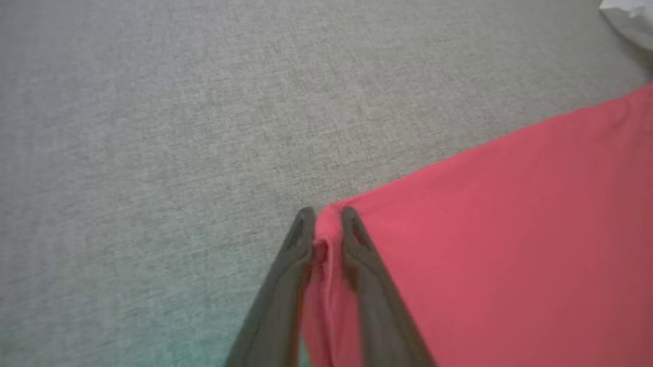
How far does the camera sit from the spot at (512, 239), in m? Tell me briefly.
From the viewpoint of this photo, the spot at (512, 239) is 0.10 m away.

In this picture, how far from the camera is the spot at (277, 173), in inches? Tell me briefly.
The camera sees the spot at (277, 173) at a depth of 4 in.

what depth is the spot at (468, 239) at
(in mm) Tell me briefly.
The spot at (468, 239) is at a depth of 100 mm.

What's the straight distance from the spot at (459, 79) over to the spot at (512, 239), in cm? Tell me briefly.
A string stretched from the spot at (459, 79) to the spot at (512, 239) would measure 9 cm.

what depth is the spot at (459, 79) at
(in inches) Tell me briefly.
The distance between the lens and the spot at (459, 79) is 5 in.

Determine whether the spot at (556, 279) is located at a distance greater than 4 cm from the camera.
Yes

